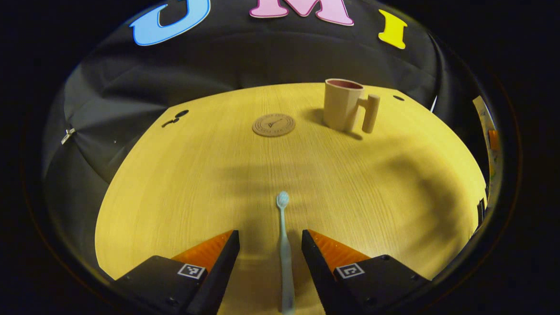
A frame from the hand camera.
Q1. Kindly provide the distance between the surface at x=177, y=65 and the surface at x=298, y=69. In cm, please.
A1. My estimate is 43.7 centimetres.

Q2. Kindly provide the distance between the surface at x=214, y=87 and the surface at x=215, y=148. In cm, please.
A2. My estimate is 37.7 centimetres.

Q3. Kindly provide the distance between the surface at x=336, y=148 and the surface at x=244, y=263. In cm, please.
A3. My estimate is 23.3 centimetres.

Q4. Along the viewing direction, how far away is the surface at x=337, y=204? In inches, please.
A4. 6.7 inches from the camera.

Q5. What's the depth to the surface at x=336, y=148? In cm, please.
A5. Depth: 24.9 centimetres.

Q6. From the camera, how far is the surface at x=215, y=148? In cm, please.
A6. 27.3 centimetres or so.

